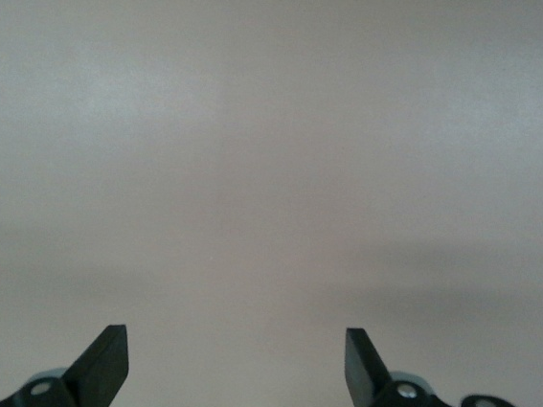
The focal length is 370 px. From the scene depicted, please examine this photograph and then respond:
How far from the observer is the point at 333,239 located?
529 millimetres

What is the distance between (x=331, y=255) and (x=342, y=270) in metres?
0.028

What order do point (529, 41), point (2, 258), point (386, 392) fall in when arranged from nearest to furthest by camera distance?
1. point (386, 392)
2. point (529, 41)
3. point (2, 258)

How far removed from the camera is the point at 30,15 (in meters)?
0.493

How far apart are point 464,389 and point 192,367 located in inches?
16.22

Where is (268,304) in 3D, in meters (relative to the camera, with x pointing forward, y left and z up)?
(0.546, 0.004, -0.148)

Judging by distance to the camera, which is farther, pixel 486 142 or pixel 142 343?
pixel 142 343

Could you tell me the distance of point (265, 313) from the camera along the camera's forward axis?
548mm

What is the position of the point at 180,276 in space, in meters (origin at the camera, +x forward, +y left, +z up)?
(0.543, 0.134, -0.107)

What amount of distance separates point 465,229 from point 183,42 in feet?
1.533

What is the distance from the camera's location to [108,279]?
1.793 ft

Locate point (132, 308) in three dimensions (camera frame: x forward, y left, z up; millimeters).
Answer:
(552, 209, -159)

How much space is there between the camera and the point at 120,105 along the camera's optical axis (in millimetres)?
509

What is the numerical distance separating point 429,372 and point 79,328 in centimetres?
53.2

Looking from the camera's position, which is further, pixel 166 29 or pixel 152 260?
pixel 152 260

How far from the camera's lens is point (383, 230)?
526 millimetres

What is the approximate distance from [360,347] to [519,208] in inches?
19.66

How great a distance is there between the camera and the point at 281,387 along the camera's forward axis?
56.5 cm

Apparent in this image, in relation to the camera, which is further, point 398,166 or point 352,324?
point 352,324

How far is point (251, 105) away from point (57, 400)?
44.6 centimetres

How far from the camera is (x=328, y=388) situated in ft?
1.848

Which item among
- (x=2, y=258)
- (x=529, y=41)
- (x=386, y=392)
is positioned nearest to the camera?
(x=386, y=392)

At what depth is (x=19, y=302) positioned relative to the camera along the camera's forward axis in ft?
1.823
